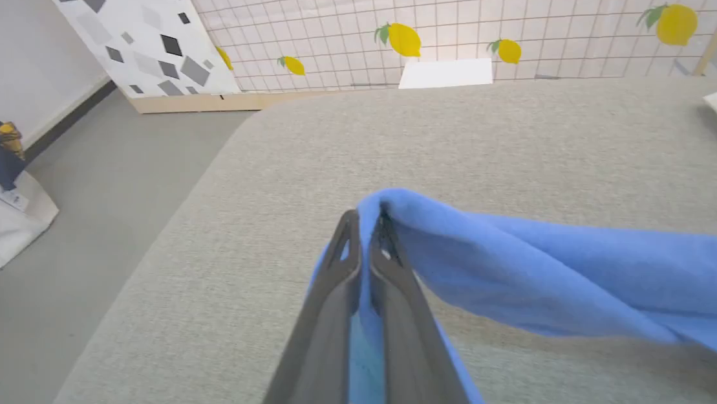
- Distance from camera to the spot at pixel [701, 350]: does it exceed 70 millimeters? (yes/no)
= Yes
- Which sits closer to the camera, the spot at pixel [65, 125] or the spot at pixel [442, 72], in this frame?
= spot at pixel [442, 72]
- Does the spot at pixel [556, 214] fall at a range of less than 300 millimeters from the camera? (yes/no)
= Yes
